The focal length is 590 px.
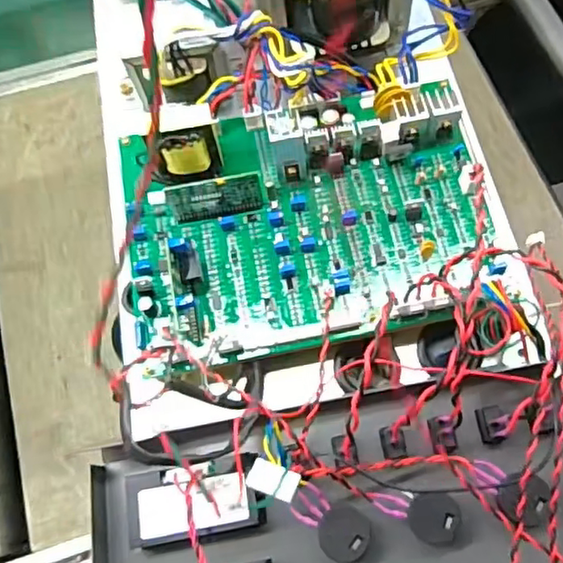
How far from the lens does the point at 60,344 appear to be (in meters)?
0.729

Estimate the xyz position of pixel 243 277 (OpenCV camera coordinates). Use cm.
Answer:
(-2.3, -0.3, 38.1)

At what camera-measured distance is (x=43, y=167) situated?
32.21 inches

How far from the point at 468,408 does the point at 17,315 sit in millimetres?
581

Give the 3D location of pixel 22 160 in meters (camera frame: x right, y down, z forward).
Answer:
(-0.342, -0.163, 0.817)

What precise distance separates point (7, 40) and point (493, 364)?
38.22 inches

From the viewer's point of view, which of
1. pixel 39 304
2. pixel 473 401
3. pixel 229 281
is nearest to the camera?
pixel 473 401

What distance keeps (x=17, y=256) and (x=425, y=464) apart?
618 mm

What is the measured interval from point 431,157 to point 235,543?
0.276 m

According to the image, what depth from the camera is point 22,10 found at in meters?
1.008

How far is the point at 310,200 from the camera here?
0.395 metres

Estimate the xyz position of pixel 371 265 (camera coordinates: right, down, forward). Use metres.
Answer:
(0.060, -0.011, 0.378)

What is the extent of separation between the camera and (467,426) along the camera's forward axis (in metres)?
0.342

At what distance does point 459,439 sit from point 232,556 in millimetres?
145

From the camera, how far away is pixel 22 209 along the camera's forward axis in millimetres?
793

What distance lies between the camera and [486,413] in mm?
332

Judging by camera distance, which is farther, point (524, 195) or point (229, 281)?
point (524, 195)

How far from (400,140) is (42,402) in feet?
1.686

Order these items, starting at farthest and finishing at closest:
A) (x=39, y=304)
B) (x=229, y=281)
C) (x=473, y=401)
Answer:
(x=39, y=304), (x=229, y=281), (x=473, y=401)

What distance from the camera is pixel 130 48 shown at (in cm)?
48.3

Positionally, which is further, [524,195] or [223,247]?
[524,195]

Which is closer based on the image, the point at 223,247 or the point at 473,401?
the point at 473,401

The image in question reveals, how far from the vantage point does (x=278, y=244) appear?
0.379 m
